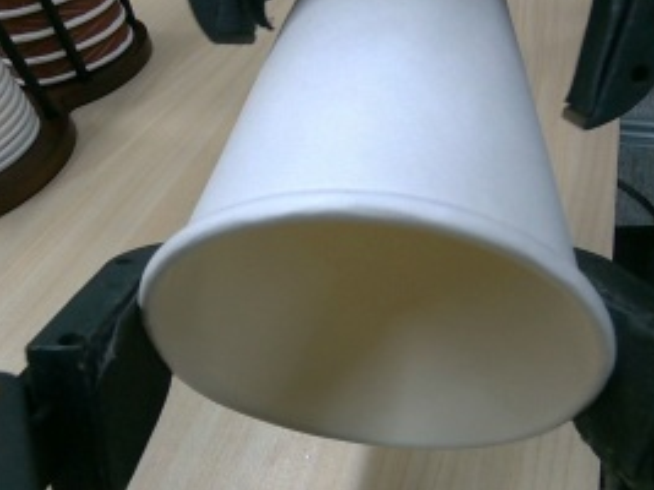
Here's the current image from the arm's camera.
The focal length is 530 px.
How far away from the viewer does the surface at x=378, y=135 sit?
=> 0.064 m.
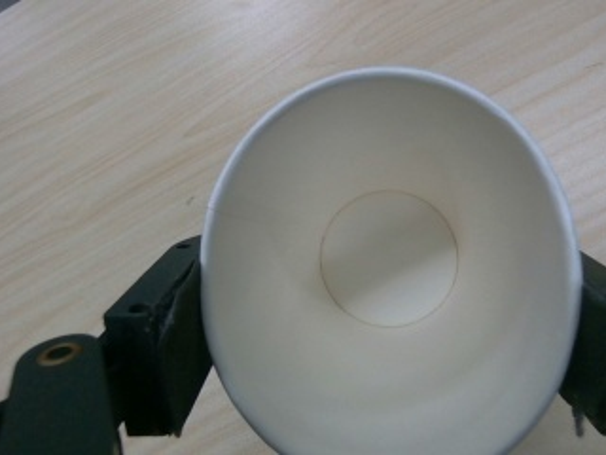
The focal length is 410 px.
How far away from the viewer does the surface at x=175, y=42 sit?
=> 0.242 m.
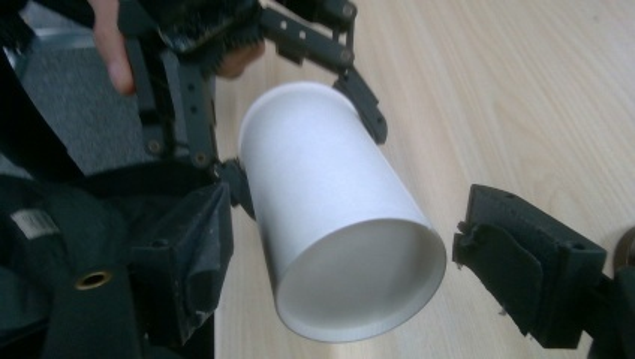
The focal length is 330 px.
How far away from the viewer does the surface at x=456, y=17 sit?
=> 0.328 m.
